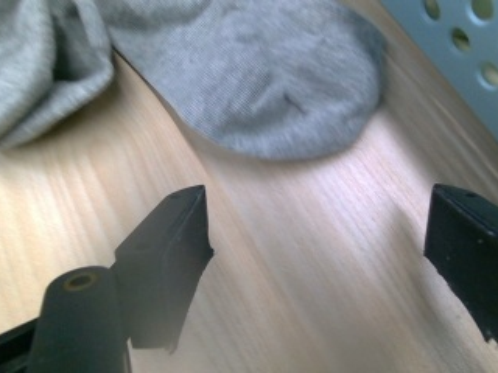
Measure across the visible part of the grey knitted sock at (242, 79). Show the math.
True span ≈ 9.2 cm
Endpoints: (145, 79), (380, 79)
Span in the image = 380 - 145 = 235 px
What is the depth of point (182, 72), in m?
0.131
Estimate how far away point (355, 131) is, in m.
0.121
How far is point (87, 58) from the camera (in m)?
0.125
